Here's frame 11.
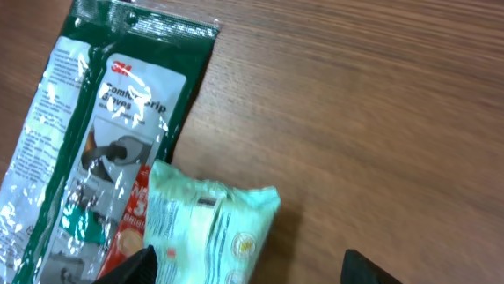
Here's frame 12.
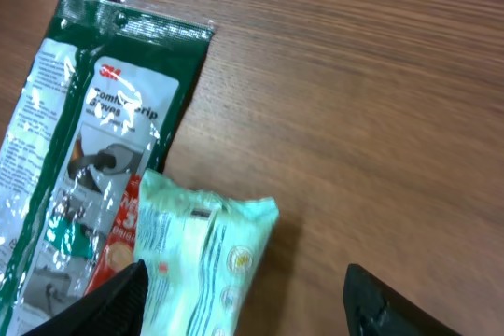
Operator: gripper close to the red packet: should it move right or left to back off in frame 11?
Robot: right
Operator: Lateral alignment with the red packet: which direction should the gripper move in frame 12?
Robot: left
